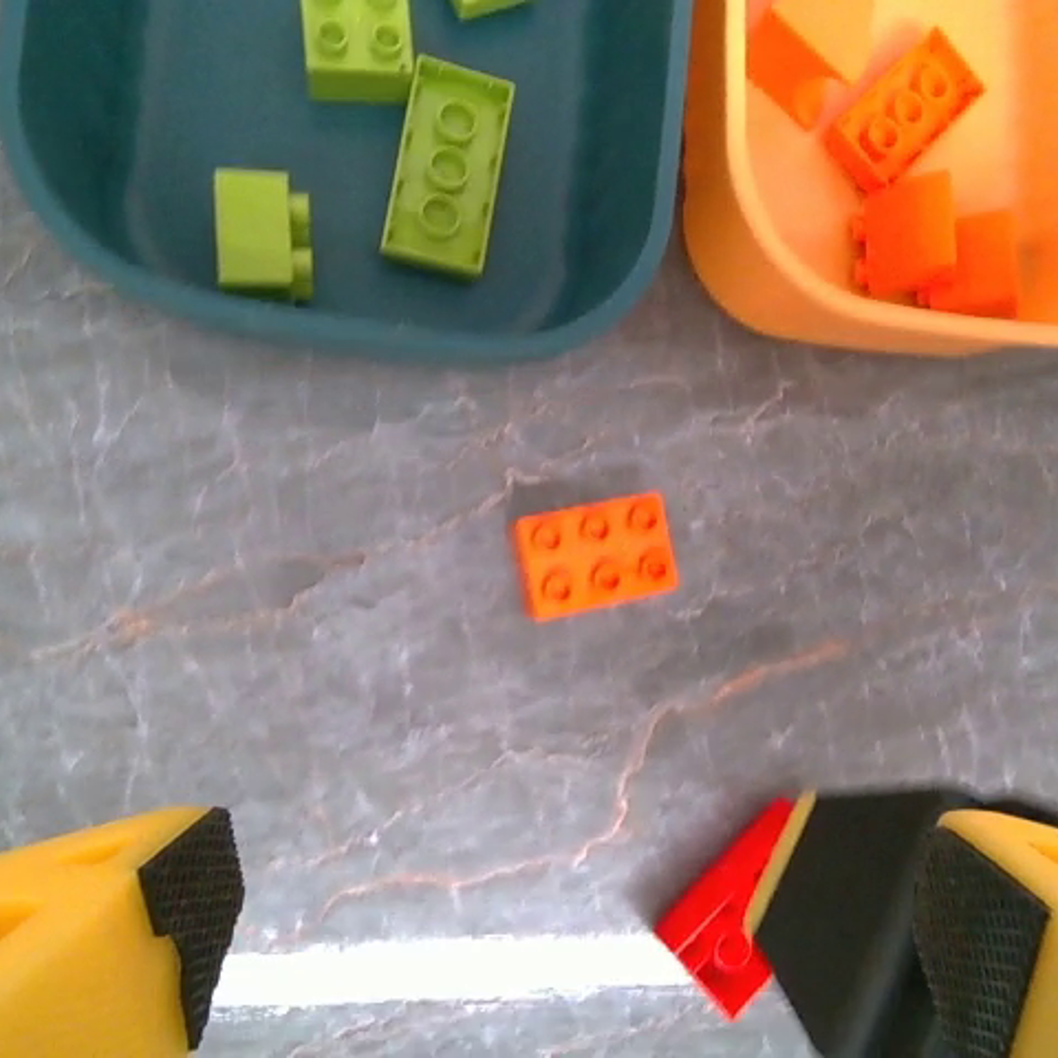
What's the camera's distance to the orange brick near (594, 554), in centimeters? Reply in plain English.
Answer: The orange brick near (594, 554) is at a depth of 27 cm.
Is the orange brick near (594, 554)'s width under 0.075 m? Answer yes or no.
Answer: Yes.
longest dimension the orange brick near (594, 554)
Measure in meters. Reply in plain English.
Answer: The overall length of the orange brick near (594, 554) works out to 0.05 m.
